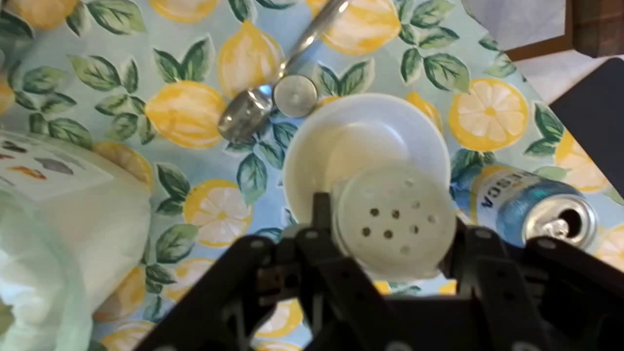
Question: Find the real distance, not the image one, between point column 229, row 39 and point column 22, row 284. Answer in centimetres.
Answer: Looks like 25.8 cm.

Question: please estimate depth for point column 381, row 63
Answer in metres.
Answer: Looks like 0.353 m.

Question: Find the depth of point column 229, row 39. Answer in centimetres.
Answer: 35.0 cm from the camera.

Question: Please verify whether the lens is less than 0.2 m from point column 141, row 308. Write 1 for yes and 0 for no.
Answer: 0

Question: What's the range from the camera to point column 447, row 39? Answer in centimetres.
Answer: About 34.8 cm.

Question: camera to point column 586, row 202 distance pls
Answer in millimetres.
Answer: Roughly 261 mm from the viewpoint.

